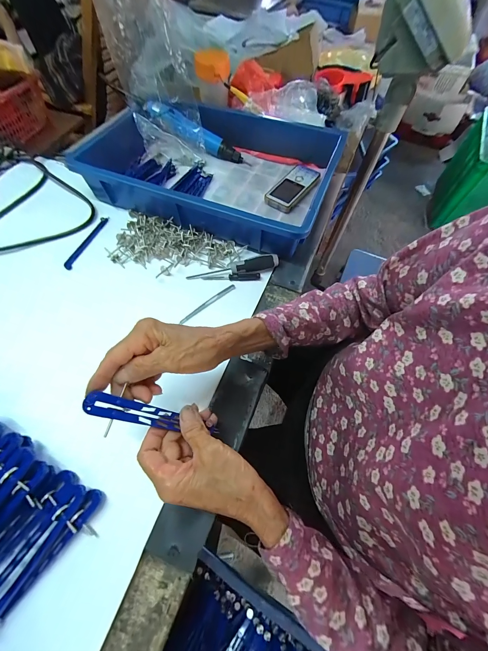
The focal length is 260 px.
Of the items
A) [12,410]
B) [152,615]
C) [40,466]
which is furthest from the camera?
[12,410]

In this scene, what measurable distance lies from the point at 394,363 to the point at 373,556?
0.563 feet

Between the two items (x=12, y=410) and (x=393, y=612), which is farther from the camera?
(x=12, y=410)

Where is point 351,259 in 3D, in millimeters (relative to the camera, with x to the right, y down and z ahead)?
(521, -316, 1234)

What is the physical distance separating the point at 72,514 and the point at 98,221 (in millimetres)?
451

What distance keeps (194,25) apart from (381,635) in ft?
3.804

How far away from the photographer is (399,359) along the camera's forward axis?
0.234 m

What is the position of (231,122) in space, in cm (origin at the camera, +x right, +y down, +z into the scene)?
(-2.7, -43.6, 54.9)

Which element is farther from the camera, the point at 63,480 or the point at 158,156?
the point at 158,156

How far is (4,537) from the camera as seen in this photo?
25.5 centimetres

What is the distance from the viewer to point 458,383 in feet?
0.609

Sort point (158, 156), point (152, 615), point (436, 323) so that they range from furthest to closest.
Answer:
point (158, 156) → point (152, 615) → point (436, 323)

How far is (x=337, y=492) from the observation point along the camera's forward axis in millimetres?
264

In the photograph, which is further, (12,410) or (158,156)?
(158,156)

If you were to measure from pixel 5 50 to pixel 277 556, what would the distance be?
1.229 m

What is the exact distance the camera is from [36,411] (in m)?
0.341

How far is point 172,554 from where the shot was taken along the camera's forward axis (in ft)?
0.821

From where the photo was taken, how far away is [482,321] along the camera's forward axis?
173 mm

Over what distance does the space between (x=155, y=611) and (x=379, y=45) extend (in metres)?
0.891

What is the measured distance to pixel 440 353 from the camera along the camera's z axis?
204 mm

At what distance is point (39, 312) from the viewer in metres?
0.408

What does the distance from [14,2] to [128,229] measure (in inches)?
81.50

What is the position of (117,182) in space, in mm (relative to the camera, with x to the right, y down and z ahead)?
(-210, -238, 426)
